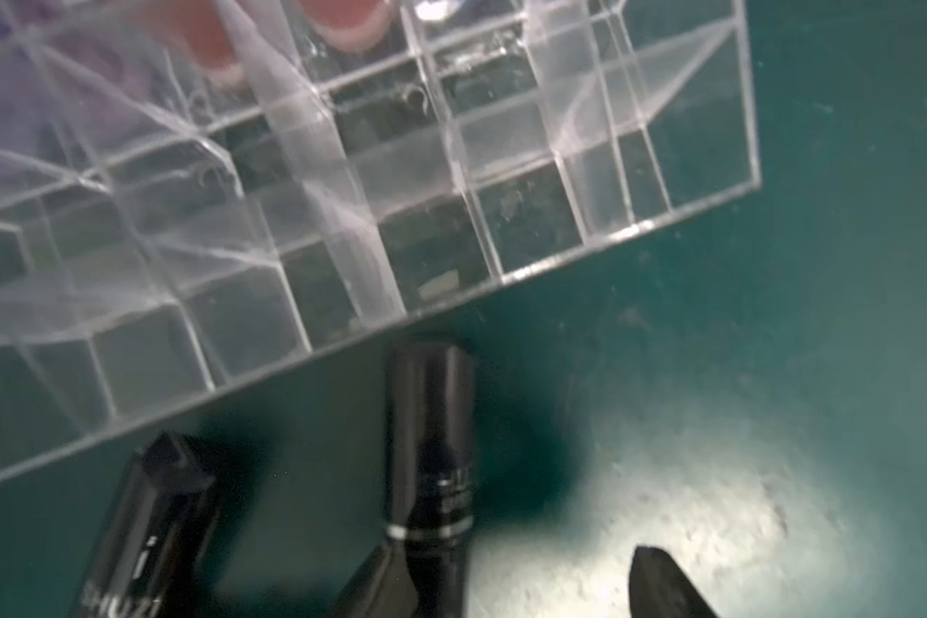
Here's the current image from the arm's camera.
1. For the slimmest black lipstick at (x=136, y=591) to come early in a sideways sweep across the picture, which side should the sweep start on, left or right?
left
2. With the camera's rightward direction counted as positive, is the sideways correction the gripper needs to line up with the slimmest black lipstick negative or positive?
negative
